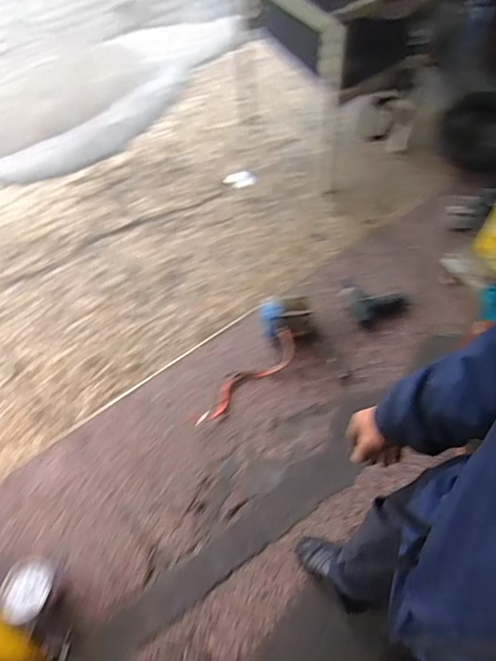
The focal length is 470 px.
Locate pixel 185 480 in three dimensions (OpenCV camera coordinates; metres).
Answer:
(-0.188, 0.453, 1.398)

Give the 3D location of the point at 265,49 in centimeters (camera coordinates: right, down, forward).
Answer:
(8.7, -125.2, 226.0)

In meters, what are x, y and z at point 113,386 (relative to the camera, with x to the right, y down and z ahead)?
(-0.436, 0.188, 1.566)

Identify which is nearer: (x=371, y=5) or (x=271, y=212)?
(x=371, y=5)

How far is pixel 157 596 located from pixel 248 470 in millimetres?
417

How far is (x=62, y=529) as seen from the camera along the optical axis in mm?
1332

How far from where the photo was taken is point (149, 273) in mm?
1861

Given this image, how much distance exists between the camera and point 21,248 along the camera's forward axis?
74.30 inches

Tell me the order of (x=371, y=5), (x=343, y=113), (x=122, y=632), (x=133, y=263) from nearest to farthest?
1. (x=122, y=632)
2. (x=371, y=5)
3. (x=133, y=263)
4. (x=343, y=113)

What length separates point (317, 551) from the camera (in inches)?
48.68

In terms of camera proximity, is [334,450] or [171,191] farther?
[171,191]

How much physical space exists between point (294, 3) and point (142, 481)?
152.6 cm

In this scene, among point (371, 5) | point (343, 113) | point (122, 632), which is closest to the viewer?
point (122, 632)

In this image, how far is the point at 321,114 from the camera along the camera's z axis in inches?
84.93

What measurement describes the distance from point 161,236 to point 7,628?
4.515 ft

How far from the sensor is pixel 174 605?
4.035ft

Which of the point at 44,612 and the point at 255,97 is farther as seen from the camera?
the point at 255,97

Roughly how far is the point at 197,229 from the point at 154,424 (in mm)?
828

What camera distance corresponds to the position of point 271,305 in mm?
1536

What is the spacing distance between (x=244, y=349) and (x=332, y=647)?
0.93 m

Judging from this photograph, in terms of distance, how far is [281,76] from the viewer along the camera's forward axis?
7.877 ft

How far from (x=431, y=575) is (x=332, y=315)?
1357 millimetres

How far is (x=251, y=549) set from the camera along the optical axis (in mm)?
1260
